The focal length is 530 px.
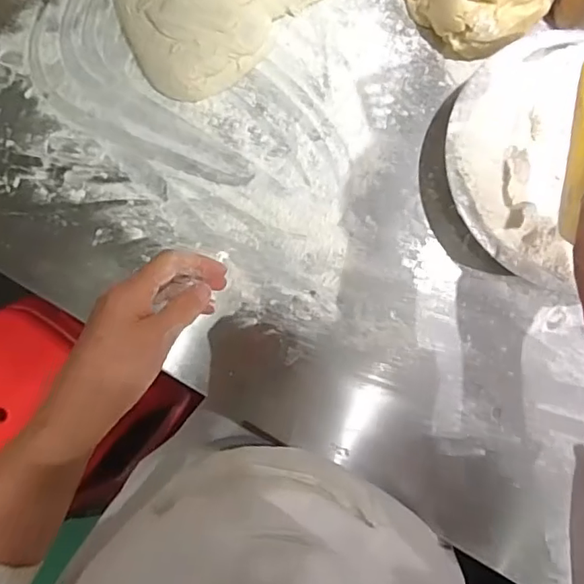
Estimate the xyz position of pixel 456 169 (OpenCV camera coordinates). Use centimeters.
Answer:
(17.3, -12.8, 52.5)

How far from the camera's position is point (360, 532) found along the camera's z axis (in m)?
0.390

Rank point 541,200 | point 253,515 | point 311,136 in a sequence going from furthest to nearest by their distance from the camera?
point 311,136 → point 541,200 → point 253,515

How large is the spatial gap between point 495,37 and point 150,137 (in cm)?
42.1

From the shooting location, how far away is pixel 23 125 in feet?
2.161

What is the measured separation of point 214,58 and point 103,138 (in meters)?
0.166

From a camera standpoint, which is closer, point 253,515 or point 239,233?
point 253,515

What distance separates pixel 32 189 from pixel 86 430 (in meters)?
0.397

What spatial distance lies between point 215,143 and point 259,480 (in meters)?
0.384

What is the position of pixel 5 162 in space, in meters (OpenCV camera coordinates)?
(-0.335, -0.160, 0.661)

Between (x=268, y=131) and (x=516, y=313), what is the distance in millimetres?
363

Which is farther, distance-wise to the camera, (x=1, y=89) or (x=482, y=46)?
(x=1, y=89)

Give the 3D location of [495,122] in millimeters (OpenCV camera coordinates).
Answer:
(225, -187, 540)

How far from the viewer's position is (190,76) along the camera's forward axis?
1.982 feet

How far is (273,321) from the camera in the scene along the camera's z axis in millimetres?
625

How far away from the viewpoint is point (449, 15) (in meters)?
0.543

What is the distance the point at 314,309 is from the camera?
0.619 meters

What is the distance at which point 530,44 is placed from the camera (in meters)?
0.514

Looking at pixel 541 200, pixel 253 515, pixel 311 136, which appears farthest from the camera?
pixel 311 136

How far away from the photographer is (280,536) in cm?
34.2

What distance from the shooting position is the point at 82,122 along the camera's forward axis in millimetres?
651

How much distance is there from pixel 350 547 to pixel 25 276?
487 mm
